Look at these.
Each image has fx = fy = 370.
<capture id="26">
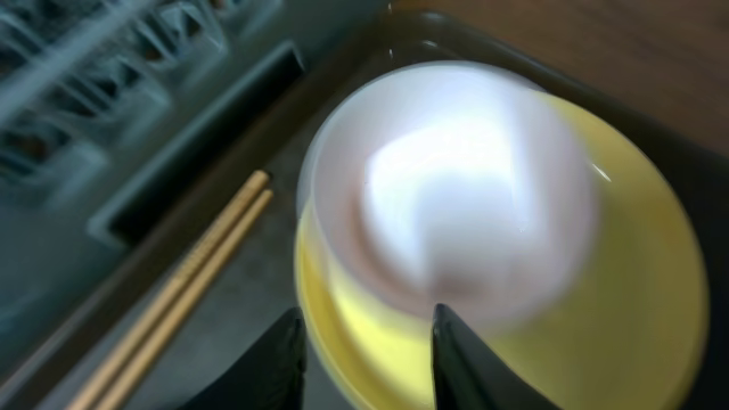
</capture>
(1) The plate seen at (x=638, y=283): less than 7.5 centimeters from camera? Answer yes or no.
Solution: No
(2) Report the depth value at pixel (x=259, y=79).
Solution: That's 21.1 centimeters.
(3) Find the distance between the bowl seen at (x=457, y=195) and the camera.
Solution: Roughly 19.3 centimeters from the viewpoint.
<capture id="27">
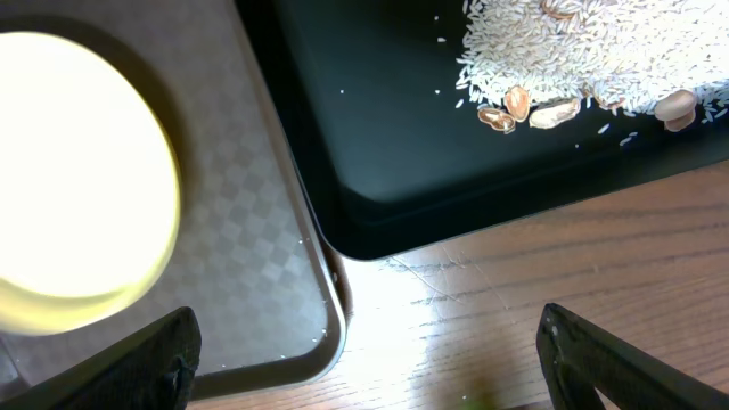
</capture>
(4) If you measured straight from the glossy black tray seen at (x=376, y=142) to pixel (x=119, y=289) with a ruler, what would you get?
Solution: Straight line: 22.2 centimeters.
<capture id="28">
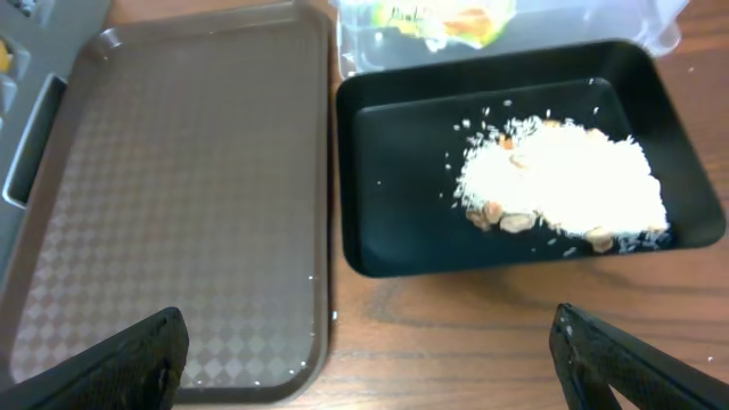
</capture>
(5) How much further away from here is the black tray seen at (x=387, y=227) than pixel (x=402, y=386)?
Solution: About 4.3 centimeters further away.
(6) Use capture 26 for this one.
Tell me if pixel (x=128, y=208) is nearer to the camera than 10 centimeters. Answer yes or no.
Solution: No
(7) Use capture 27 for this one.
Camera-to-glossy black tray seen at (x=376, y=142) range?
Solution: Around 22.7 centimeters.
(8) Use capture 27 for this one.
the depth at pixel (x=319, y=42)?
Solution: Pixel (x=319, y=42) sits about 21.6 centimeters away.
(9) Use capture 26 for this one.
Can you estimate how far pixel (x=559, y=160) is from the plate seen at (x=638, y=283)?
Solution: approx 6.8 centimeters
